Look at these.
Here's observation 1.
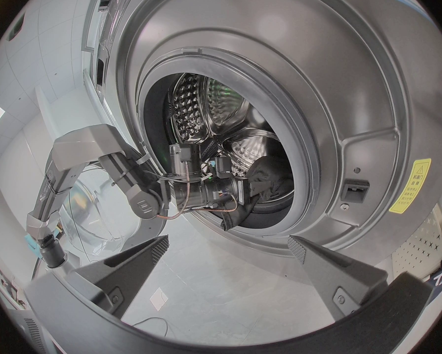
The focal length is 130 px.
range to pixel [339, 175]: 7.6 centimeters
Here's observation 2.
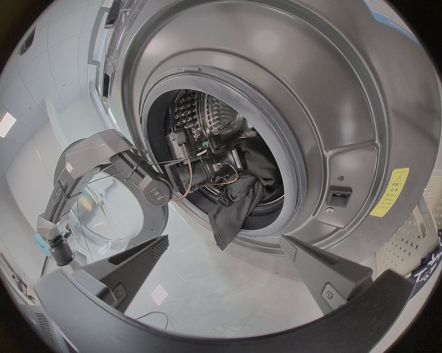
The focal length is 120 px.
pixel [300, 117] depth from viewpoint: 6.6 centimeters
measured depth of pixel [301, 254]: 6.4 centimeters
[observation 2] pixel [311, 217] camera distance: 11.7 centimeters
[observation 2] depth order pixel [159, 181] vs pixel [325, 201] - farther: pixel [159, 181]
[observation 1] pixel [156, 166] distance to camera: 32.0 centimeters
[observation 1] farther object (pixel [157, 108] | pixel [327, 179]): pixel [157, 108]
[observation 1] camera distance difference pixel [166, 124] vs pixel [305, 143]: 18.6 centimeters
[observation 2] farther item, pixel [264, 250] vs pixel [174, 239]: pixel [174, 239]
